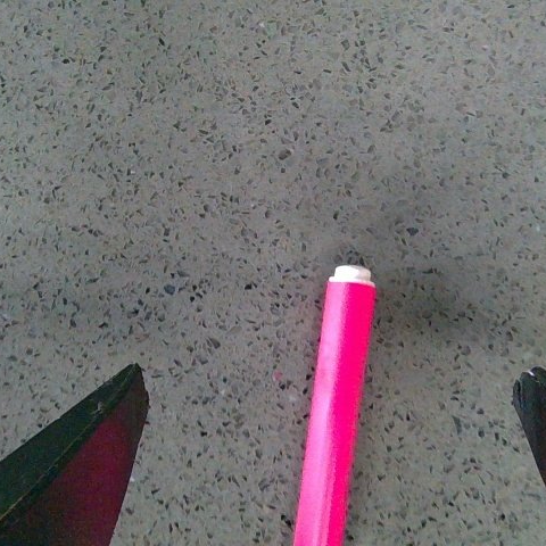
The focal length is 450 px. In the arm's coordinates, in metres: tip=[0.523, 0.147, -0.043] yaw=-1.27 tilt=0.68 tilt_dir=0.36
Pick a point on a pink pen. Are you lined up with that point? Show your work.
Pink pen: pixel (349, 290)
Going straight down, the gripper lands at: (316, 371)
Offset right in the picture ≈ 0.010 m
Offset up in the picture ≈ 0.025 m
Picture right, in the arm's axes = (cos(yaw), sin(yaw)) = (cos(-1.27), sin(-1.27)) = (0.296, -0.955)
Picture up, in the arm's axes = (-sin(yaw), cos(yaw)) = (0.955, 0.296)
Move = offset right × picture right + offset up × picture up = 0.010 × (0.296, -0.955) + 0.025 × (0.955, 0.296) = (0.027, -0.002) m
Goal = tip + move = (0.523, 0.147) + (0.027, -0.002) = (0.550, 0.145) m
Length of the move = √(0.027² + (-0.002)²) = 0.027 m
Lined up (within 0.02 m)? 0.027 ≥ 0.02, so no
